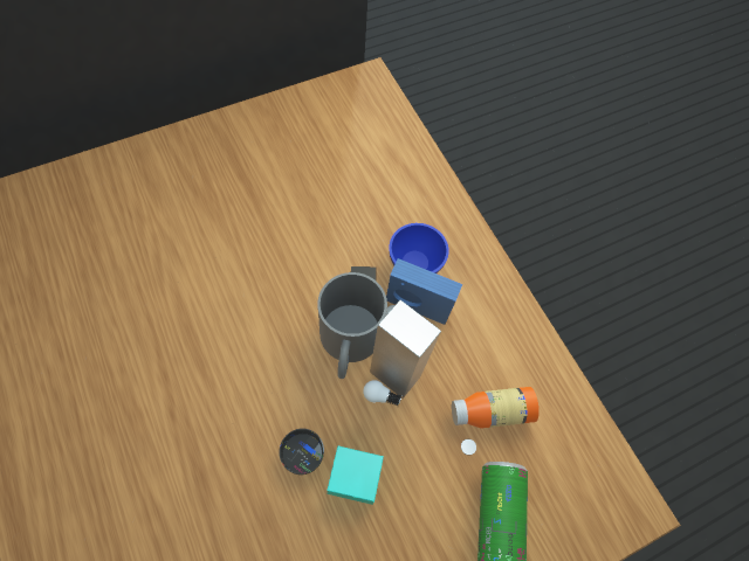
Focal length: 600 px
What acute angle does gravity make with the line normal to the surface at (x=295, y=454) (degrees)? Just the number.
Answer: 0
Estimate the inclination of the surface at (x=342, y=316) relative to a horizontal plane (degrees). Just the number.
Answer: 0
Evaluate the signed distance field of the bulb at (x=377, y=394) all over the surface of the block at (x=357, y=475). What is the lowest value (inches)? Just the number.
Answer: 2.6
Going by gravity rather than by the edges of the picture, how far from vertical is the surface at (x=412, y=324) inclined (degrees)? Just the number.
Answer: 90
